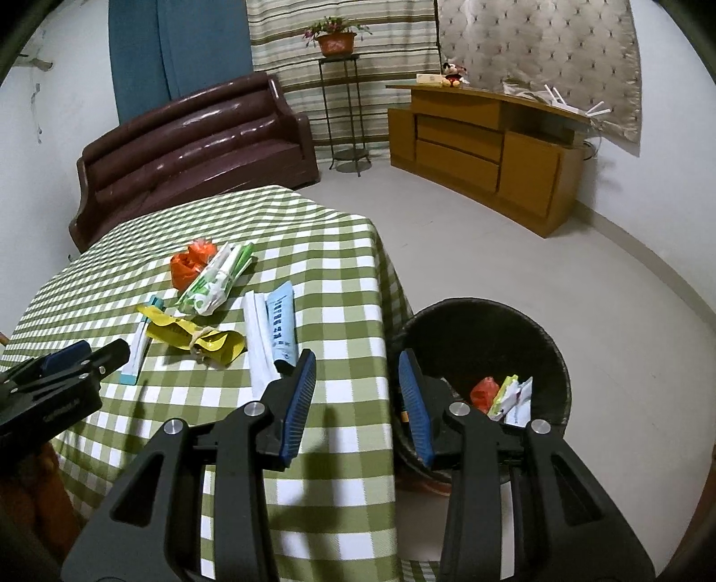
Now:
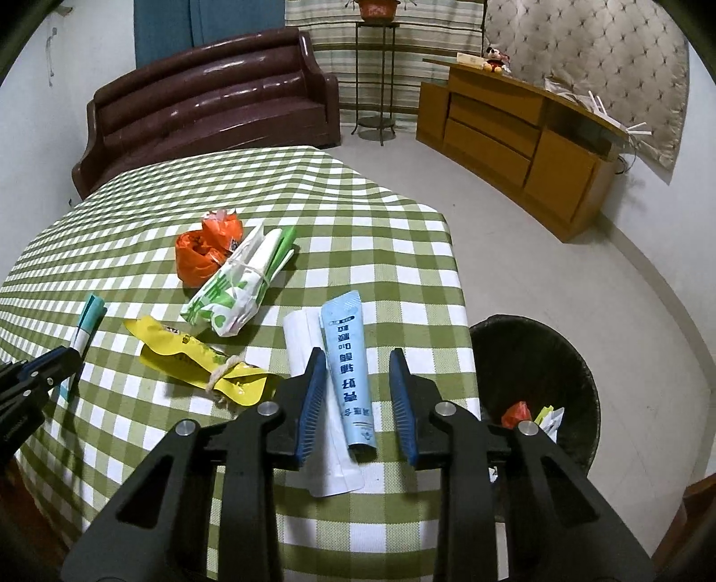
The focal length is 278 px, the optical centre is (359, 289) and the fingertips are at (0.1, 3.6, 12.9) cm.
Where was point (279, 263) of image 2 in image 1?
[240, 267]
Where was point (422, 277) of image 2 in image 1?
[342, 263]
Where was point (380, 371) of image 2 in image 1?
[303, 324]
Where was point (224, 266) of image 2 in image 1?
[203, 271]
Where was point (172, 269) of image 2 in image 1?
[170, 286]
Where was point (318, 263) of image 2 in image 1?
[270, 265]
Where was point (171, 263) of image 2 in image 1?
[168, 282]
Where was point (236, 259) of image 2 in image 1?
[211, 266]
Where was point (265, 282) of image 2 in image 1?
[230, 280]
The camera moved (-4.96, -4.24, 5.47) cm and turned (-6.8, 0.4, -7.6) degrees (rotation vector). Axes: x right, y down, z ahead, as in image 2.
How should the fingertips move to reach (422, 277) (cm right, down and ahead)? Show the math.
In image 1: (342, 263)
Lens distortion: small
Without the rotation = (342, 263) rotated by (6.8, -0.4, 7.6) degrees = (346, 227)
Shift in x = 346 − 422 = -76 px
Pixels from centre = 346 − 359 = -13 px
Depth = (focal length × move right − pixels from centre × move ahead) / shift = (278 × (-4.96) − (-13) × 5.47) / (-76) = (-1378.88 − (-71.11)) / (-76) = -1307.77 / (-76) = 17.2 cm
Right of the camera = (x − centre x) × depth / focal length = (422 − 359) × 17.2 / 278 = 3.9 cm
Down from the camera = (y − centre y) × depth / focal length = (277 − 289) × 17.2 / 278 = -0.7 cm
From the fingertips = (right, down, depth) − fingertips = (3.9, -0.7, 17.2) − (0.1, 3.6, 12.9) = (3.8, -4.3, 4.3) cm
Between the fingers? no
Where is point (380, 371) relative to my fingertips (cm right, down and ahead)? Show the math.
In image 1: (303, 324)
Lens distortion: small
Without the rotation = (303, 324) rotated by (6.8, -0.4, 7.6) degrees = (299, 283)
Shift in y = 283 − 371 = -88 px
Pixels from centre = 283 − 289 = -6 px
Depth = (focal length × move down − pixels from centre × move ahead) / shift = (278 × (-4.24) − (-6) × 5.47) / (-88) = (-1178.72 − (-32.82)) / (-88) = -1145.9 / (-88) = 13.0 cm
Right of the camera = (x − centre x) × depth / focal length = (380 − 359) × 13.0 / 278 = 1.0 cm
Down from the camera = (y − centre y) × depth / focal length = (371 − 289) × 13.0 / 278 = 3.8 cm
From the fingertips = (right, down, depth) − fingertips = (1.0, 3.8, 13.0) − (0.1, 3.6, 12.9) = (0.9, 0.2, 0.1) cm
Between the fingers? yes
